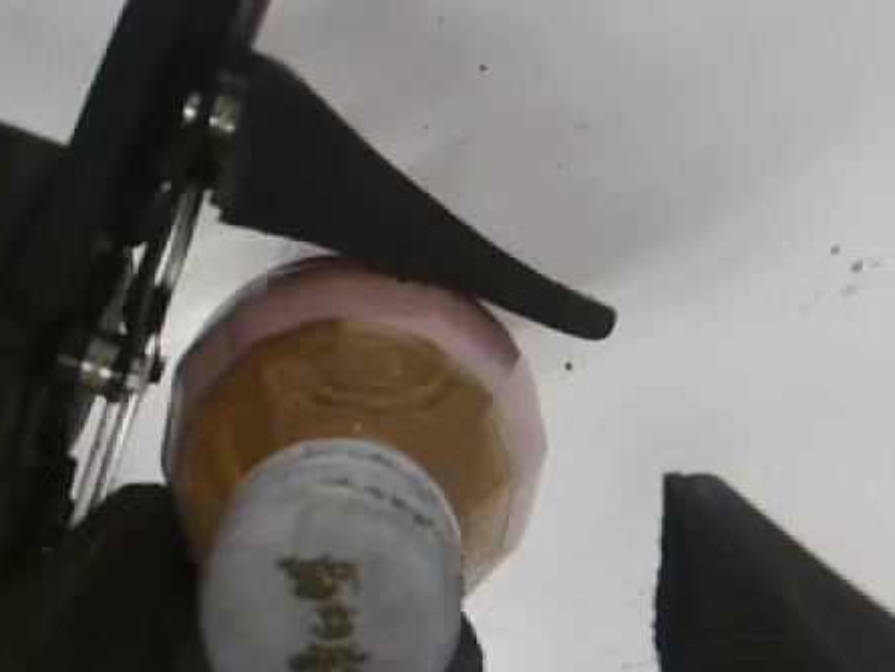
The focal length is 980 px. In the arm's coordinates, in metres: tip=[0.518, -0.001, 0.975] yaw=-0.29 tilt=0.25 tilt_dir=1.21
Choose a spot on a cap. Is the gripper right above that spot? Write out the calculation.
Cap: at (330, 594)
Where the gripper would land: (423, 556)
Offset right in the picture ≈ -0.009 m
Offset up in the picture ≈ 0.007 m (measured in the arm's xy plane; from this camera angle, the point appears below the landing spot)
Picture right, in the arm's axes = (cos(yaw), sin(yaw)) = (cos(-0.29), sin(-0.29)) = (0.958, -0.286)
Picture up, in the arm's axes = (-sin(yaw), cos(yaw)) = (0.286, 0.958)
Move = offset right · picture right + offset up · picture up = -0.009 · (0.958, -0.286) + 0.007 · (0.286, 0.958) = (-0.007, 0.009) m
New position = tip + move = (0.518, -0.001) + (-0.007, 0.009) = (0.511, 0.008) m
Length of the move = √((-0.007)² + 0.009²) = 0.011 m
Lined up (within 0.02 m)? 0.011 < 0.02, so yes
